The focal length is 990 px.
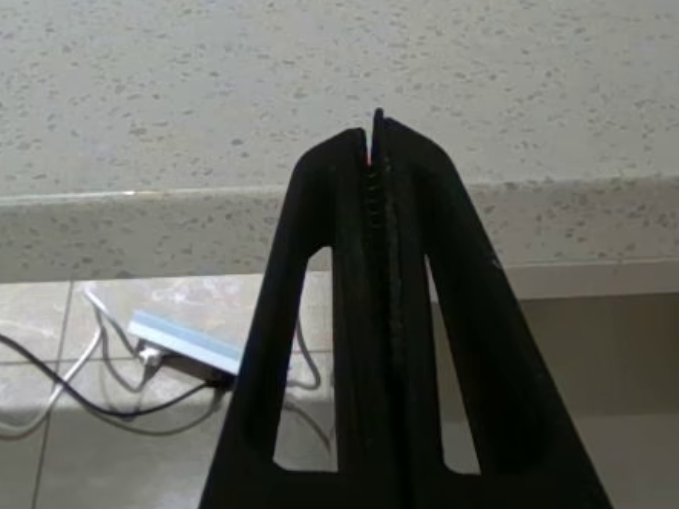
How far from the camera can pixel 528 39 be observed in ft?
1.20

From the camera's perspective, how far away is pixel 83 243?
0.981ft

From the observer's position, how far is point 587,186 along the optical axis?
0.31 meters

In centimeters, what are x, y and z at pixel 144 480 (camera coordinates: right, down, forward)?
(-23.8, 27.2, 119.1)

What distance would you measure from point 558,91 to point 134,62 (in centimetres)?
15.4

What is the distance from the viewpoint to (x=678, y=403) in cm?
74.3

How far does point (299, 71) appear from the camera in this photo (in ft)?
1.16

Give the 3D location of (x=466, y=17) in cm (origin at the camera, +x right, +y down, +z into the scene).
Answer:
(4.8, -9.2, 37.7)

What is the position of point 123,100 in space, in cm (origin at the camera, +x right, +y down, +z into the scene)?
(-7.7, -5.5, 34.1)

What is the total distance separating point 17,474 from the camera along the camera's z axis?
1194 millimetres

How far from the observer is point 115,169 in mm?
315

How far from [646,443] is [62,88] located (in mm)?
533

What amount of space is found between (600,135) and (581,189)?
2.8cm

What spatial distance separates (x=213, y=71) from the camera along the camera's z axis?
354 mm

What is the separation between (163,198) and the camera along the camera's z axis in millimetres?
296
